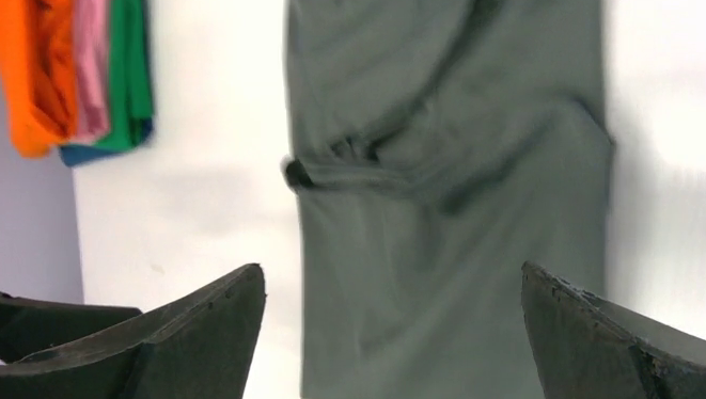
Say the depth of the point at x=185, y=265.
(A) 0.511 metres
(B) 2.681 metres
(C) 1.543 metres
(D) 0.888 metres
A
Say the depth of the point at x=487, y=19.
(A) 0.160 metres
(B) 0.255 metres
B
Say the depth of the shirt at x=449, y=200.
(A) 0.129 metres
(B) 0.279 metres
B
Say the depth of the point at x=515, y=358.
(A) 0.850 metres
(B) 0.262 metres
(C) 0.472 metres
B
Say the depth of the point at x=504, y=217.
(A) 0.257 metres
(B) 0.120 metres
A
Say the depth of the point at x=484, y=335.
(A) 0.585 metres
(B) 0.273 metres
B
